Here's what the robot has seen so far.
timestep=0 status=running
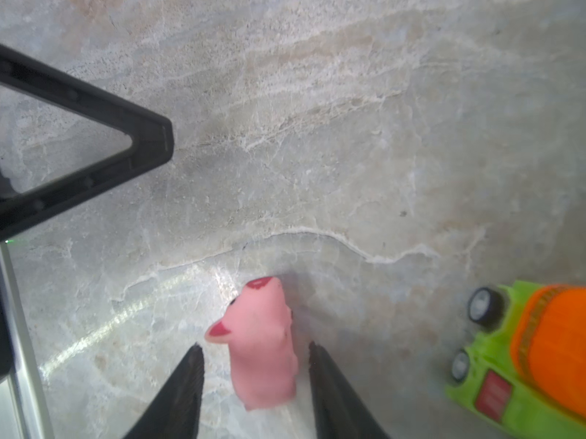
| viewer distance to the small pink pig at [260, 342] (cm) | 8.8 |
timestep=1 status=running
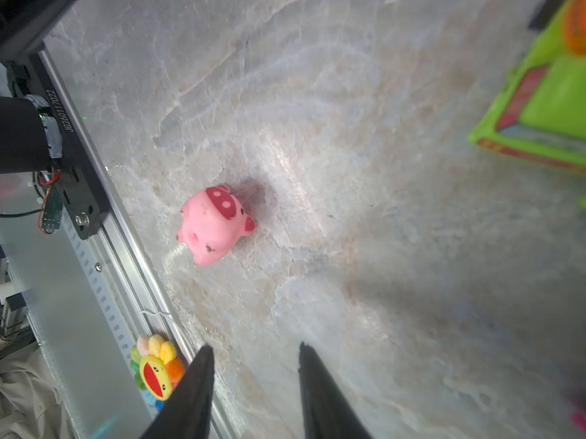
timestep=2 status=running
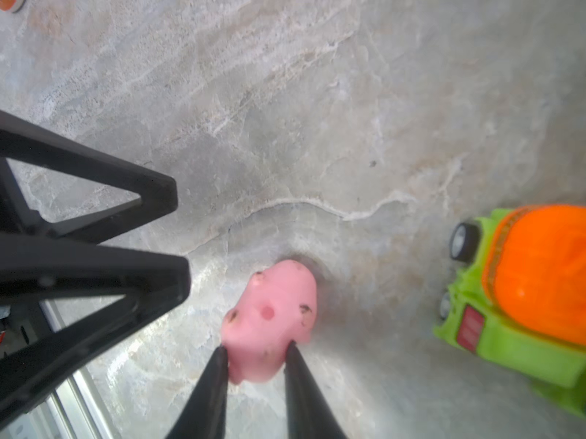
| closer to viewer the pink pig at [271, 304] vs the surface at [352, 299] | pink pig at [271, 304] |
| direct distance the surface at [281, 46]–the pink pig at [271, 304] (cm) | 10.8 |
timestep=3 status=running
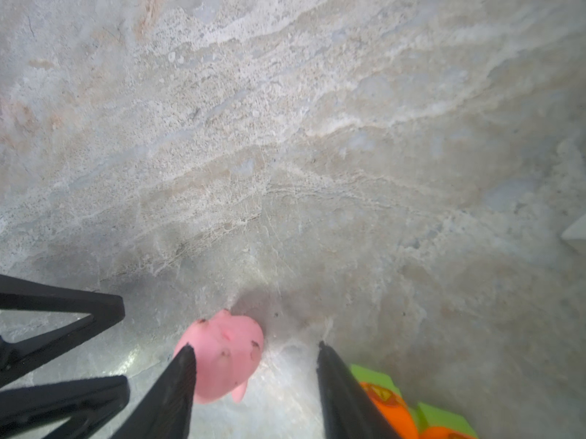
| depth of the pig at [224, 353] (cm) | 10.3 |
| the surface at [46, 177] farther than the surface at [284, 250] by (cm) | 2.6 |
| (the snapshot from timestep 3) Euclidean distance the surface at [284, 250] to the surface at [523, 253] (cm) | 10.3 |
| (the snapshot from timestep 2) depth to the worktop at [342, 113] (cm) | 11.0 |
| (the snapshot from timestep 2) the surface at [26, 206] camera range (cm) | 8.7 |
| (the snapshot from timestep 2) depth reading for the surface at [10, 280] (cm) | 4.0 |
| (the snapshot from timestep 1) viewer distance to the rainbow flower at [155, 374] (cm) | 19.9 |
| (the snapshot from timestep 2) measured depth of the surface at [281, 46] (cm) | 11.6 |
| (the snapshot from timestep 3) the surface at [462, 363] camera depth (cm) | 12.2 |
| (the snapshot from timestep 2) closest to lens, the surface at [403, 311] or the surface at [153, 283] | surface at [153, 283] |
